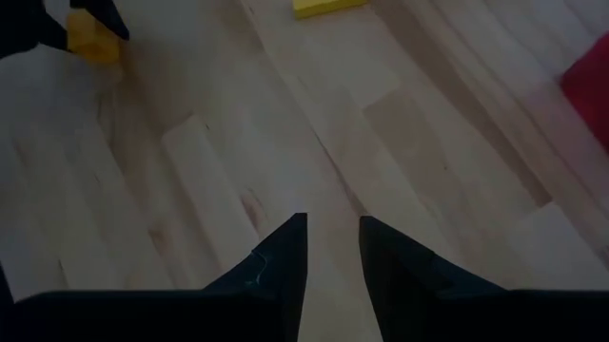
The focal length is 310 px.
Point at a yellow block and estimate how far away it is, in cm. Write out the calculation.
Position in the image: (91, 39)
Endpoints: (78, 54), (102, 25)
Apparent size = √((102 − 78)² + (54 − 25)²) = 38 px
Actual size ≈ 3.8 cm
Distance = focal length × actual size ÷ apparent size = 310 × 3.8 ÷ 38 = 31.0 cm
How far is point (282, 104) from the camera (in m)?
0.297
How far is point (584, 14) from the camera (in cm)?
27.6
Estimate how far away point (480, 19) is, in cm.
28.7
